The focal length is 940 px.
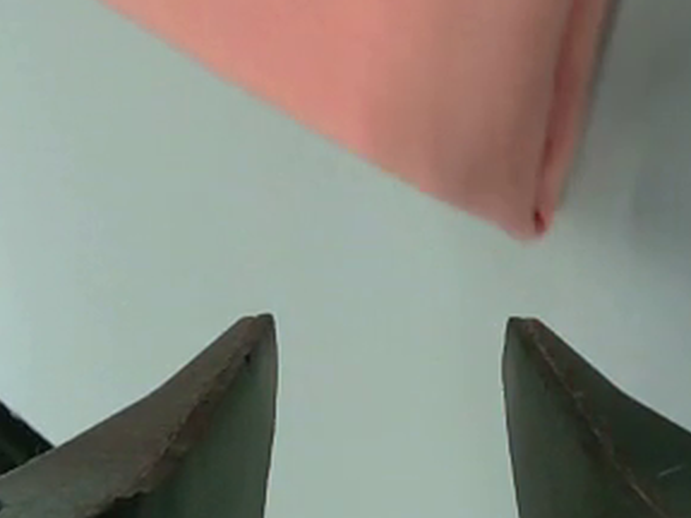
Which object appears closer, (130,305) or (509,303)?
(509,303)

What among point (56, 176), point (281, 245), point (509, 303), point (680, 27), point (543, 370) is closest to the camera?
point (543, 370)

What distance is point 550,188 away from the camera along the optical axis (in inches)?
6.49

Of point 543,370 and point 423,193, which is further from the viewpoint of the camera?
point 423,193

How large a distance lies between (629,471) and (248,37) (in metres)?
0.142

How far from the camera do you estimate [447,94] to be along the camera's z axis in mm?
166

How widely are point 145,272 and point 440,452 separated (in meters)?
0.125

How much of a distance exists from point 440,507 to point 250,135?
4.22 inches

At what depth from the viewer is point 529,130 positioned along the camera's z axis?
0.158 meters

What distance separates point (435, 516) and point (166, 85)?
13.4 cm

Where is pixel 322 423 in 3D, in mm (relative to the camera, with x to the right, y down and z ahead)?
(-6, 47, 269)

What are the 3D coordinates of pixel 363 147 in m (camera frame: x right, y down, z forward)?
(0.004, -0.022, 0.187)

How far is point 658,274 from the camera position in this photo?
159mm

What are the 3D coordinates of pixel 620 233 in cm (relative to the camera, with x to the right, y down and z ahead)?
(4.8, -0.4, 16.1)

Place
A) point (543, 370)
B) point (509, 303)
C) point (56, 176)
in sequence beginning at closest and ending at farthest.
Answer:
point (543, 370)
point (509, 303)
point (56, 176)

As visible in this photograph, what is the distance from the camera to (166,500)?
3.25 inches

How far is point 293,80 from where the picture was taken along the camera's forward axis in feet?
0.633

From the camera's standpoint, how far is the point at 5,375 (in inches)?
19.53

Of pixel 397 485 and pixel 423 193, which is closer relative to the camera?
pixel 423 193

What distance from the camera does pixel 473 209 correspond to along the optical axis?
17.5 cm

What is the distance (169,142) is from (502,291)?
115mm

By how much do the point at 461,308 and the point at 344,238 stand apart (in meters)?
0.036

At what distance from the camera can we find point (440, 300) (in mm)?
206
